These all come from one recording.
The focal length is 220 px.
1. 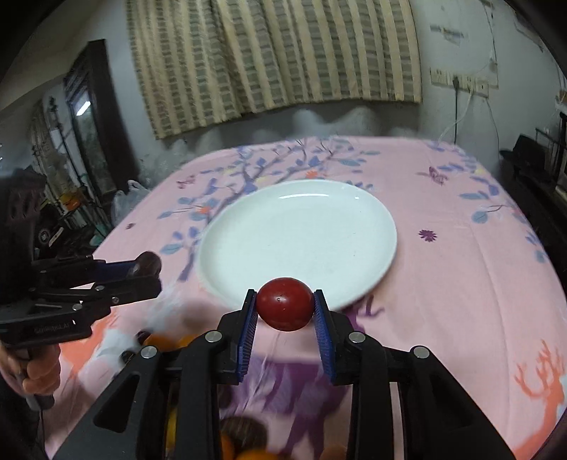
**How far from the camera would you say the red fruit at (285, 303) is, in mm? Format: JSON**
{"estimate_mm": 106}

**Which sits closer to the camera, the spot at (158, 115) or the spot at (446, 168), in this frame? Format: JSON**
{"estimate": "spot at (446, 168)"}

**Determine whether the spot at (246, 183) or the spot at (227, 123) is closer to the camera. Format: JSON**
{"estimate": "spot at (246, 183)"}

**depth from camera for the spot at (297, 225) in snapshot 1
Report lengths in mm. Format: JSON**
{"estimate_mm": 317}

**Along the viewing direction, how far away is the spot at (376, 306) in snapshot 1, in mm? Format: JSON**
{"estimate_mm": 201}

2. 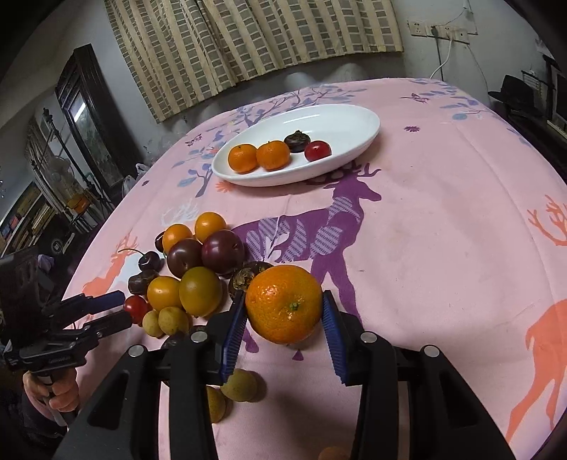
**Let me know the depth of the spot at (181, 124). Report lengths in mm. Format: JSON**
{"estimate_mm": 1155}

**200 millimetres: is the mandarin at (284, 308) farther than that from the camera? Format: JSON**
{"estimate": false}

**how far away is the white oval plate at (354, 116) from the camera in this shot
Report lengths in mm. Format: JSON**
{"estimate_mm": 299}

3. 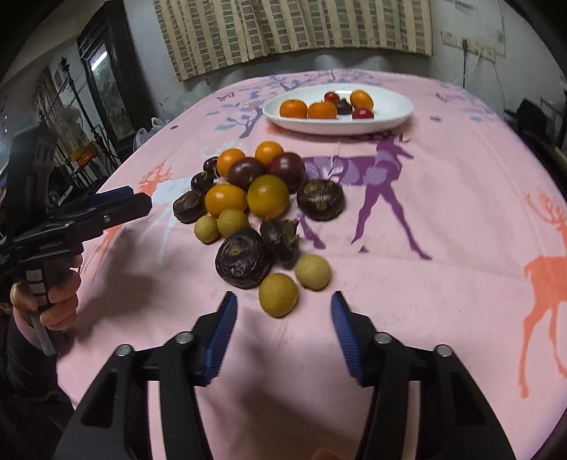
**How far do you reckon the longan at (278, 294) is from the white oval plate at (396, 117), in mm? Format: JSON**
{"estimate_mm": 259}

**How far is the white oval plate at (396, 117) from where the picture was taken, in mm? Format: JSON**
{"estimate_mm": 222}

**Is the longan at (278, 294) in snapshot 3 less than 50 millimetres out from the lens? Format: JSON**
{"estimate": false}

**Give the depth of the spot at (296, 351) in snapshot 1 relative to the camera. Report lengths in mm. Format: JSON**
{"estimate_mm": 183}

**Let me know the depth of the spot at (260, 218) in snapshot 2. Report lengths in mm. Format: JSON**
{"estimate_mm": 227}

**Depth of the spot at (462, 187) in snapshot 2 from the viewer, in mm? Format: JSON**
{"estimate_mm": 160}

